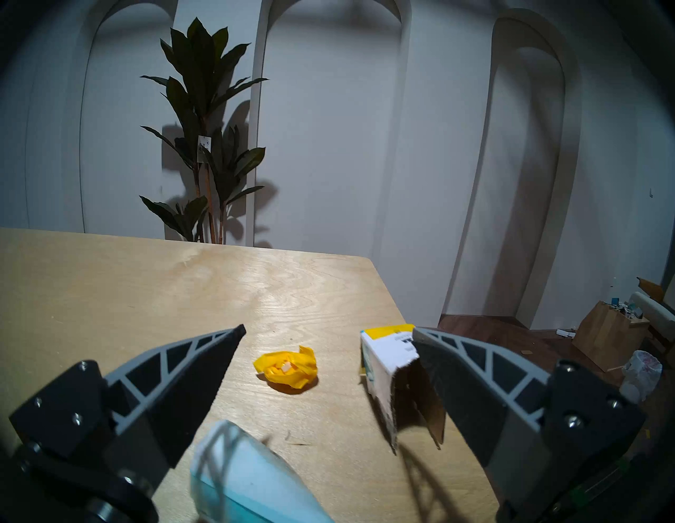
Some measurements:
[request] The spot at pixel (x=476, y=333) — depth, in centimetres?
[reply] approximately 167.7 centimetres
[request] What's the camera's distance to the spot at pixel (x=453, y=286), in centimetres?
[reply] approximately 184.4 centimetres
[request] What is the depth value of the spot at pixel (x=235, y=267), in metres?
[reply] approximately 0.409 metres
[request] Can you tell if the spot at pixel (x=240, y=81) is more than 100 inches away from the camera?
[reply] nope
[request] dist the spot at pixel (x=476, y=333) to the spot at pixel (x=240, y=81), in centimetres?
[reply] approximately 204.1 centimetres
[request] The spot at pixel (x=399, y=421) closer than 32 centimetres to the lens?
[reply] yep
